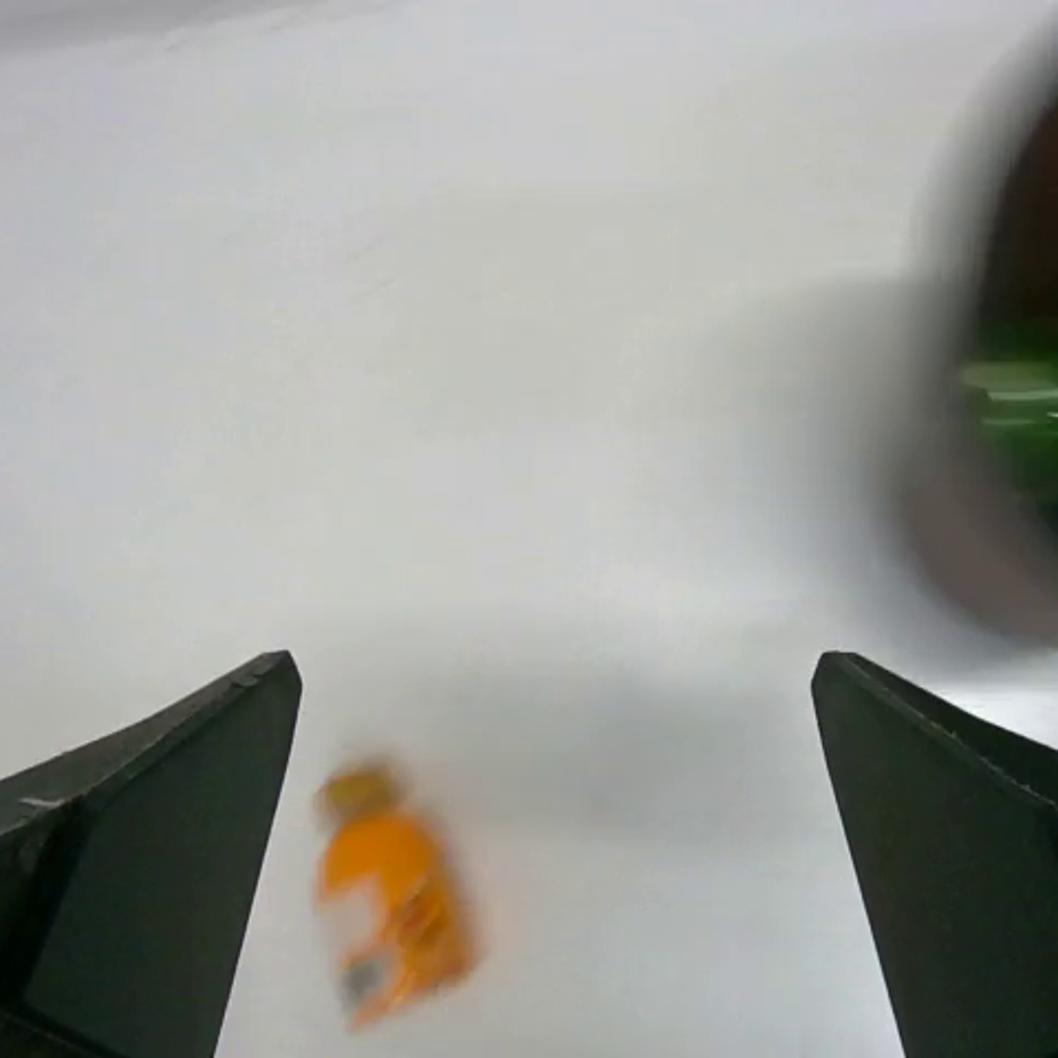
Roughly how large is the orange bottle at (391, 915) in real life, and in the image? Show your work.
Actual span ≈ 12.4 cm
Endpoints: (351, 770), (415, 1000)
Span in the image = √((415 - 351)² + (1000 - 770)²) = 239 px
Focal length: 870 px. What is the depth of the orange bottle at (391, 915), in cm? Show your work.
Distance from the camera = focal length × actual span / span in the image = 870 × 12.4 / 239 = 45.1 cm
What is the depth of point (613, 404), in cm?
48.5
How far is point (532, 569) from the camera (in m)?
0.48
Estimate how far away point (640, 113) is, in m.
0.51
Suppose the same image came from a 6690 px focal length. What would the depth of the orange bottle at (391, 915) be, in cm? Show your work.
Distance from the camera = focal length × actual span / span in the image = 6690 × 12.4 / 239 = 347.1 cm
